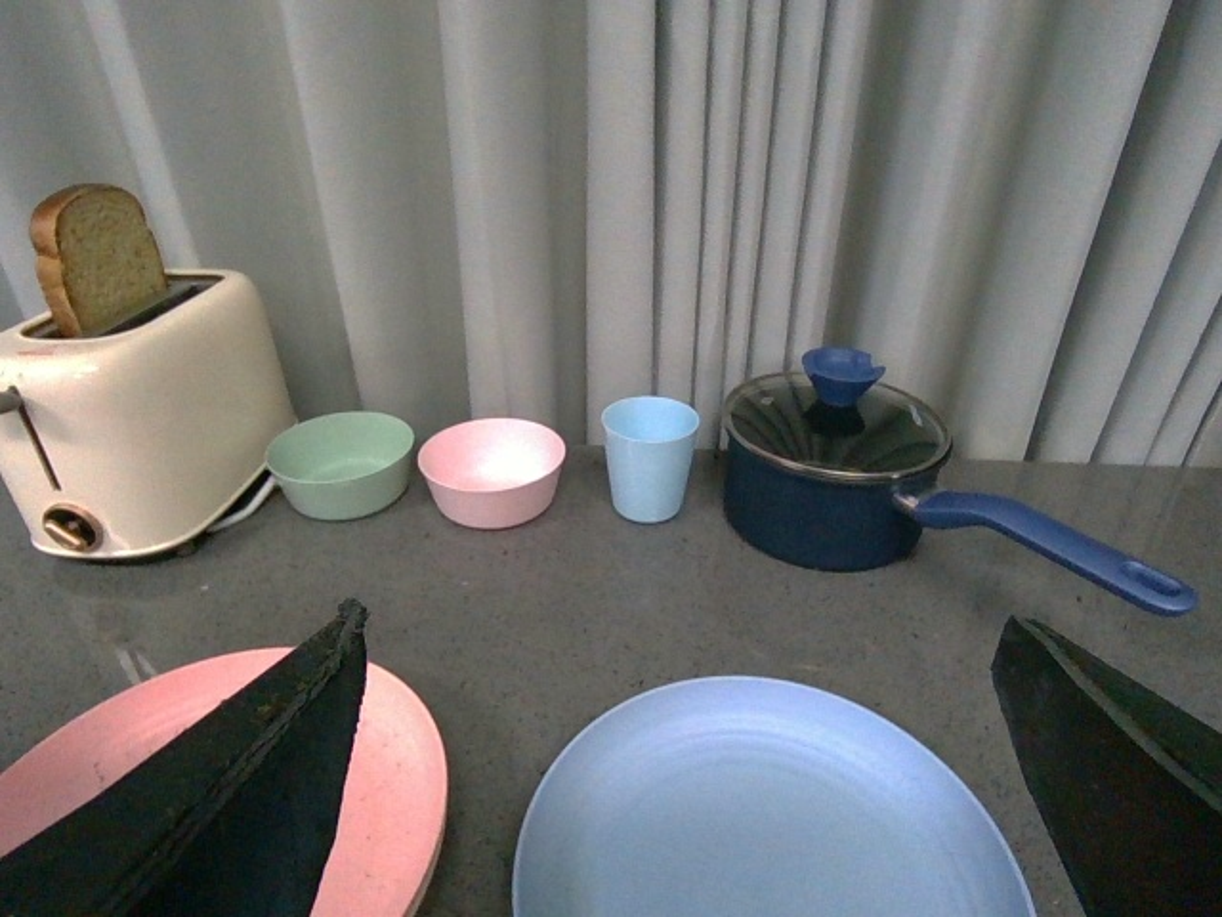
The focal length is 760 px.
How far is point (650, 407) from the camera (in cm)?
62.8
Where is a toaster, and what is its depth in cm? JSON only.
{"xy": [138, 428], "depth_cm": 50.3}
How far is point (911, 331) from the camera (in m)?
0.647
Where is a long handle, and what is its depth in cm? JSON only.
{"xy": [1110, 568], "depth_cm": 41.3}
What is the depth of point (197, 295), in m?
0.575
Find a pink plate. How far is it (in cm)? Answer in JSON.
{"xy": [392, 812], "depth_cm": 36.3}
